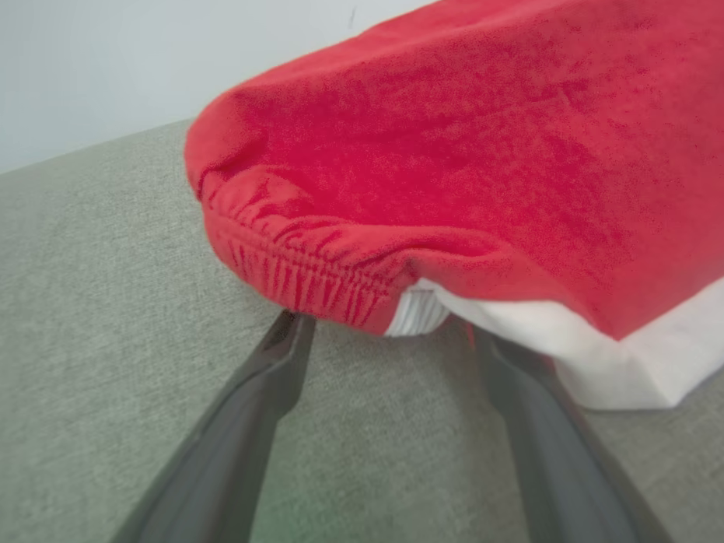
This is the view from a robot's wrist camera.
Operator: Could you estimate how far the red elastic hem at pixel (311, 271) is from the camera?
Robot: 8.5 cm.
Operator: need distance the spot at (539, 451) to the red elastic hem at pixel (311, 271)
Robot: 5.7 cm.
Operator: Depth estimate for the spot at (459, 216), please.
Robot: 11.3 cm.
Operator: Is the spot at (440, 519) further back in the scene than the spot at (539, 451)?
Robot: Yes.
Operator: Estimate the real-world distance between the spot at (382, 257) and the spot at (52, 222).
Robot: 18.3 cm.
